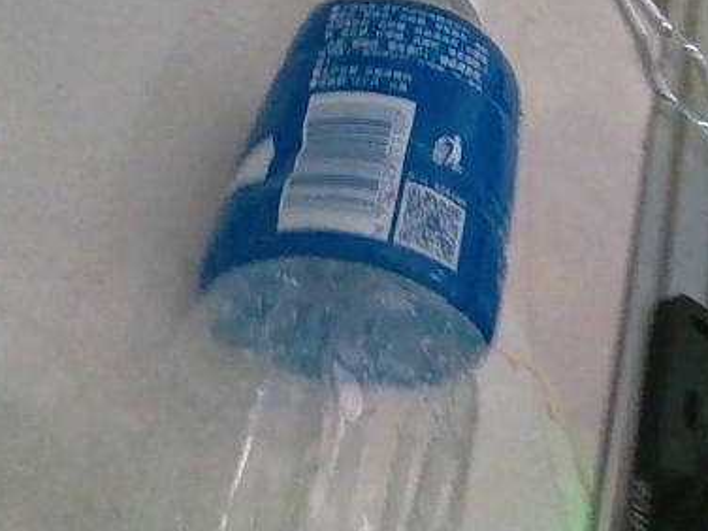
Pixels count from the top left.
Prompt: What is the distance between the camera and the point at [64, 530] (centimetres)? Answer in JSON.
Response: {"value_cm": 14.8}

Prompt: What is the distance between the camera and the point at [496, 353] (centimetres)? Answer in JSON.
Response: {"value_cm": 22.1}

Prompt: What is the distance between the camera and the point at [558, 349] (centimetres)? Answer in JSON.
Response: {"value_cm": 23.5}

